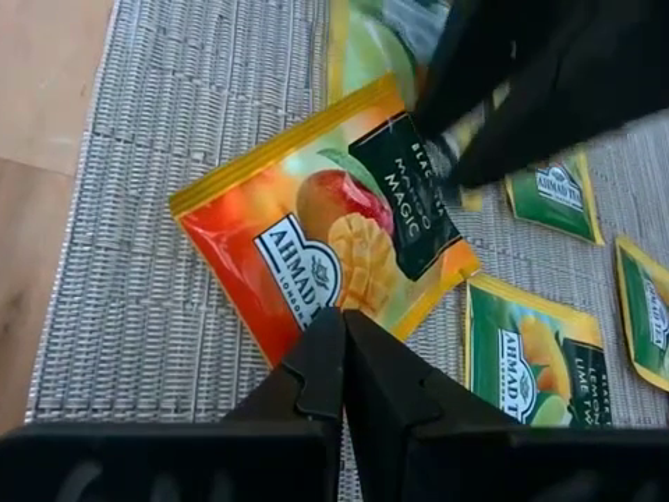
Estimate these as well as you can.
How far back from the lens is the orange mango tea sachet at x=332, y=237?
112 mm
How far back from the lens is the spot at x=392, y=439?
67 mm
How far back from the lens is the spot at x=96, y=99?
92 mm
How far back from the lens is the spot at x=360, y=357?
83 mm
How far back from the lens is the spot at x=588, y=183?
206 mm
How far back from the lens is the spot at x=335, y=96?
129 mm
